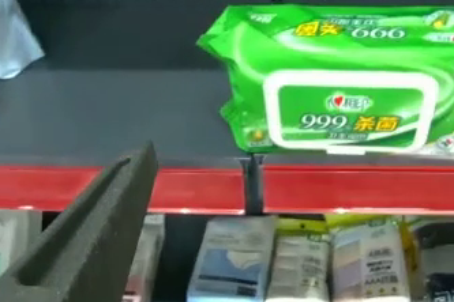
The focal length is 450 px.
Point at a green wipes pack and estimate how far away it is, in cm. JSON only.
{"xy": [361, 78], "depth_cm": 30.8}
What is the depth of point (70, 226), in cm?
9.2
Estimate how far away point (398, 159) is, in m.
0.367
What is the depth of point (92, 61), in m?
0.490
